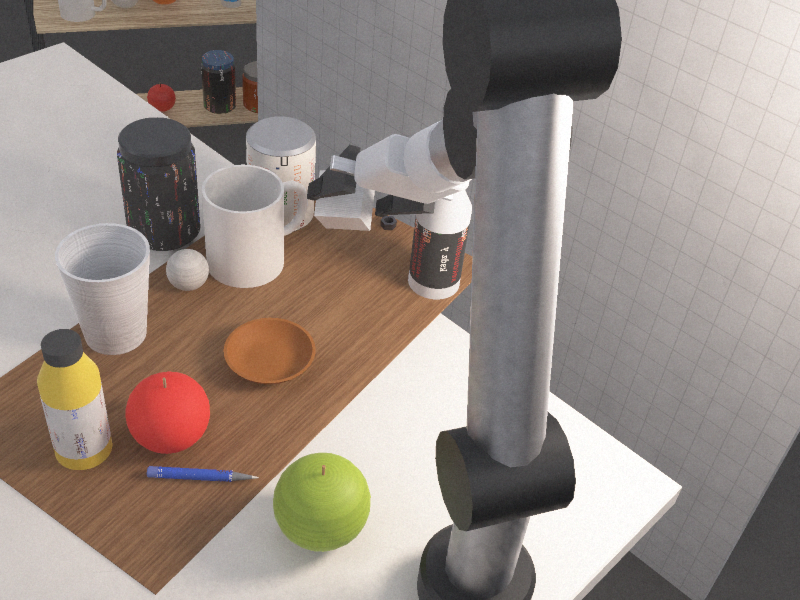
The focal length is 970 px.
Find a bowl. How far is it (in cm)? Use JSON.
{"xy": [269, 350], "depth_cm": 94.6}
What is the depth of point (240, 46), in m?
2.610
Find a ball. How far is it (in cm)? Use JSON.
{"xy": [187, 269], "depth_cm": 97.5}
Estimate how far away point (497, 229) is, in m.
0.562
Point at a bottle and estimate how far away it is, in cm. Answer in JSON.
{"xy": [440, 247], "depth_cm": 97.8}
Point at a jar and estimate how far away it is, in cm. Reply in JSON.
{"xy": [159, 182], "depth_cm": 97.9}
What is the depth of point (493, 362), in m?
0.603
